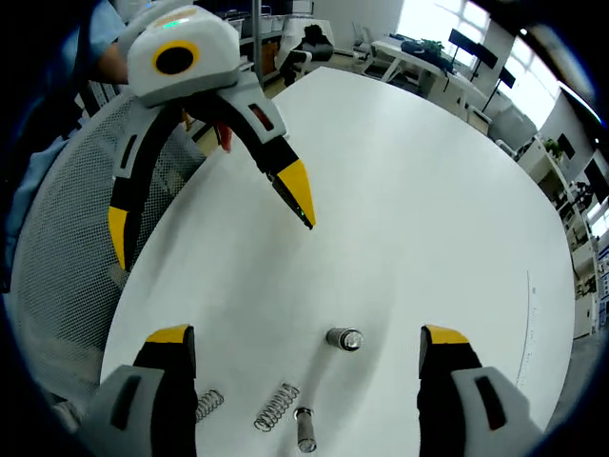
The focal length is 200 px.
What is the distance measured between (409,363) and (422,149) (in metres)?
0.320

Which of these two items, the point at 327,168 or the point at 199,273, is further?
the point at 327,168

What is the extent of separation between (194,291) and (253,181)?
14.0cm

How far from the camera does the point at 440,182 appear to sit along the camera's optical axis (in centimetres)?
25.2

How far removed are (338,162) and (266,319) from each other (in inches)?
8.03

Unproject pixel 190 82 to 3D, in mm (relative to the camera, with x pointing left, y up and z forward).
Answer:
(78, 102, 87)

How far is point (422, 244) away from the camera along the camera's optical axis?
0.204 meters

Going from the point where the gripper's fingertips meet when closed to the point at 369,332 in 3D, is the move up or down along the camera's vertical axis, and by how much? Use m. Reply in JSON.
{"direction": "down", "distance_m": 0.026}

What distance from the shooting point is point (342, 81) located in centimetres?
39.3

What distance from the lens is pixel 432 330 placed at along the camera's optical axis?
8.7 cm

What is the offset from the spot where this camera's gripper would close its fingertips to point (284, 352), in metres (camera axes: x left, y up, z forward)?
(0.024, -0.038, 0.025)

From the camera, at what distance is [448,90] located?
1361mm

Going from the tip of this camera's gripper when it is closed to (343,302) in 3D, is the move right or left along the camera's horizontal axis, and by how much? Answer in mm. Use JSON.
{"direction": "right", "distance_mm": 27}

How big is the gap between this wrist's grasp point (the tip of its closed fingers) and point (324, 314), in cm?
4.4

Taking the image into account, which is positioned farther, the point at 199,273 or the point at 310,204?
the point at 199,273

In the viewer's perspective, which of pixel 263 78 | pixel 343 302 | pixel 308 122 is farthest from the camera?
pixel 263 78

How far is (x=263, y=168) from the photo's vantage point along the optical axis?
0.138 m

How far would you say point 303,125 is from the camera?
283mm

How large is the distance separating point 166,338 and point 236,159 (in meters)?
0.230

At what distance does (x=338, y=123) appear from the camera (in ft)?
0.958

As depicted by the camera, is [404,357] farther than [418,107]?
No

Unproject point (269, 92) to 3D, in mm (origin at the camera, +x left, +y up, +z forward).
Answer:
(396, 1462, 1655)

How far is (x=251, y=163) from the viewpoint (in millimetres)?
240

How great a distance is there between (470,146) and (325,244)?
454 mm

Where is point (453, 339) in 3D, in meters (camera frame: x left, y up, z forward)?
(-0.073, -0.052, 0.071)

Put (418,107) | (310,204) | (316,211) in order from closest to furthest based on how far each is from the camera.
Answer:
(310,204) < (316,211) < (418,107)

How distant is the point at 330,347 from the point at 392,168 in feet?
0.770
